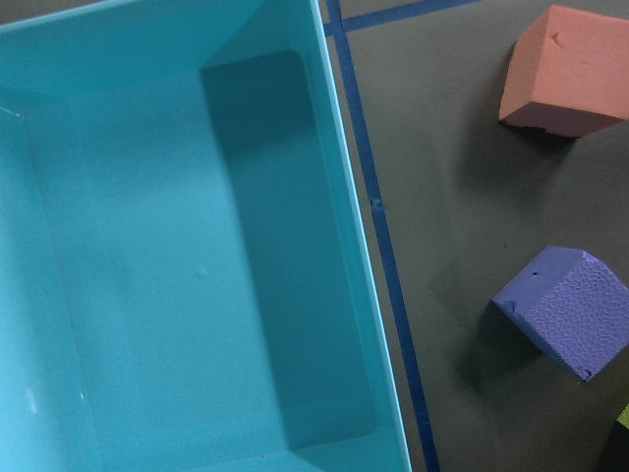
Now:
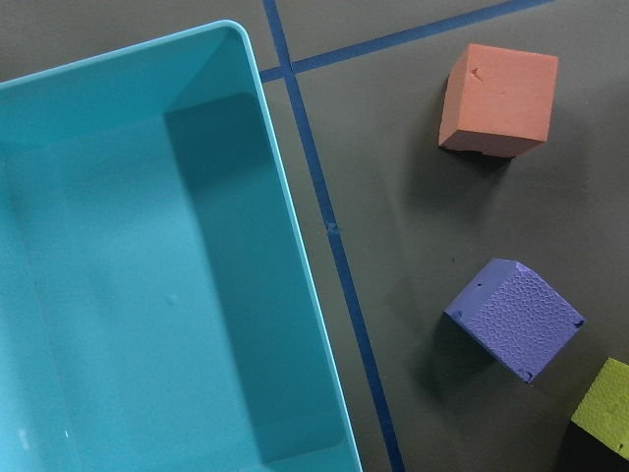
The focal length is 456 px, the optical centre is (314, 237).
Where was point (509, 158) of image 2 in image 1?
[574, 138]
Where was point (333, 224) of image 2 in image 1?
[378, 200]
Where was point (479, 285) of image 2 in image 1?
[534, 274]
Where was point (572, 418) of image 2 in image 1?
[618, 419]
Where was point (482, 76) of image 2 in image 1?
[562, 42]
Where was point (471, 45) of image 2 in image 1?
[552, 7]
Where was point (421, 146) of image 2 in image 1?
[479, 119]
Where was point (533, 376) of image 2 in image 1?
[592, 374]
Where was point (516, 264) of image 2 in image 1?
[583, 253]
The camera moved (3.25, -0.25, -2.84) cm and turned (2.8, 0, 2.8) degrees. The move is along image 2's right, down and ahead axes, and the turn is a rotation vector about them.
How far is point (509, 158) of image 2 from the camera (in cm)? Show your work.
Same point in image 1: (574, 138)
Lens distortion: small
Corrected for the turn = (574, 138) rotated by (-2.8, 0, -2.8) degrees = (567, 149)
Disparity in x = 567 - 509 = 58 px
Pixels from centre = 567 - 314 = 253 px
Depth = (focal length * move right - pixels from centre * move ahead) / disparity = (456 * 3.25 - 253 * (-2.84)) / 58 = (1482 - (-718.52)) / 58 = 2200.52 / 58 = 37.9 cm
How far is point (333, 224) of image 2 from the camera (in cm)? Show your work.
Same point in image 1: (378, 200)
Lens distortion: small
Corrected for the turn = (378, 200) rotated by (-2.8, 0, -2.8) degrees = (376, 219)
Disparity in x = 376 - 333 = 43 px
Pixels from centre = 376 - 314 = 62 px
Depth = (focal length * move right - pixels from centre * move ahead) / disparity = (456 * 3.25 - 62 * (-2.84)) / 43 = (1482 - (-176.08)) / 43 = 1658.08 / 43 = 38.6 cm
